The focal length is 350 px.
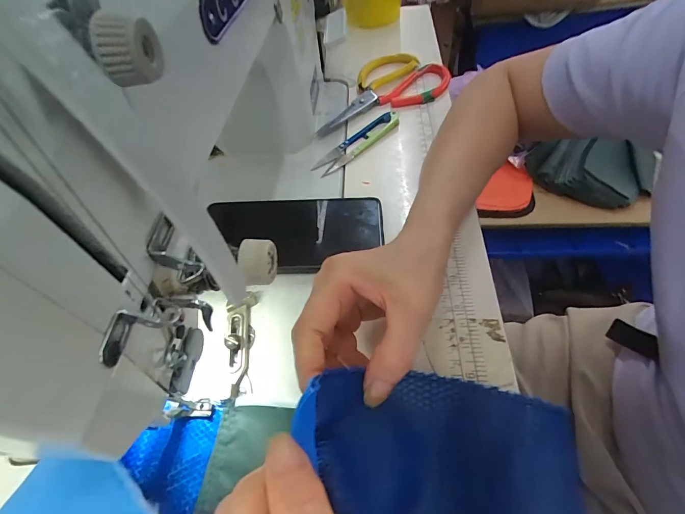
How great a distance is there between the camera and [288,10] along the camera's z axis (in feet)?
1.010

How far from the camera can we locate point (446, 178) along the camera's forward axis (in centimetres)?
27.4

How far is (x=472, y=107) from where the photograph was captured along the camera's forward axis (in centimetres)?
32.6

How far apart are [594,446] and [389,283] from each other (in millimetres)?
333

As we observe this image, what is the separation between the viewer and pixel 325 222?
322 mm

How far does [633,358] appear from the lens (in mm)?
354

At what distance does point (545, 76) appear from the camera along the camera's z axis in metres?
0.289

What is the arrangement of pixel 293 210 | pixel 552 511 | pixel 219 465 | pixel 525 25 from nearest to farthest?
1. pixel 552 511
2. pixel 219 465
3. pixel 293 210
4. pixel 525 25

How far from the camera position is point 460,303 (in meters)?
0.272

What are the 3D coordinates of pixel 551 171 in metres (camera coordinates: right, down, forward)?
(0.366, -0.150, 0.620)

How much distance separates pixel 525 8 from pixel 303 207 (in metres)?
1.222

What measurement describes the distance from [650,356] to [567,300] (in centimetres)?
53.8

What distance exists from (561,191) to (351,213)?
47.9cm

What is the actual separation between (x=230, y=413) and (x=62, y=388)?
0.545m

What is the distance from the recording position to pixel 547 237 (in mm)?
611

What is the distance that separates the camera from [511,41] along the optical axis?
1.159 m

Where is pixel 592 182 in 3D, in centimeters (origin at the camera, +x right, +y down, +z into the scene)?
(42.0, -12.5, 59.5)

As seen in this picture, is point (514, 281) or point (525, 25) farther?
point (525, 25)

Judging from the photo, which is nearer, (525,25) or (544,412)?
(544,412)

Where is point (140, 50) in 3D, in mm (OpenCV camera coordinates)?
(-47, -48, 82)

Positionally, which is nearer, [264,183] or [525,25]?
[264,183]

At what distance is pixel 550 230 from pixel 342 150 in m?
0.427

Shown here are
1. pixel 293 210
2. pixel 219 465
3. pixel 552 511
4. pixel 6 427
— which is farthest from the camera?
pixel 6 427
